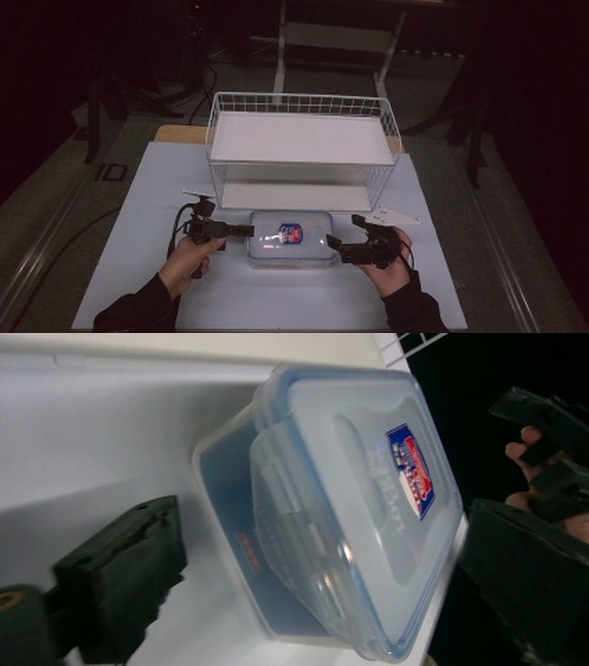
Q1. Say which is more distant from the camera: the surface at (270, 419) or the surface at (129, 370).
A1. surface at (129, 370)

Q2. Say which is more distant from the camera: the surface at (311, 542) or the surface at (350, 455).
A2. surface at (350, 455)

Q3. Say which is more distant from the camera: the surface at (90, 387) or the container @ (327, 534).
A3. surface at (90, 387)

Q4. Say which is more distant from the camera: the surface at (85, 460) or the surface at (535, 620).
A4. surface at (85, 460)

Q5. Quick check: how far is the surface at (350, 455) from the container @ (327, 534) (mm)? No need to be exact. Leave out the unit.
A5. 48

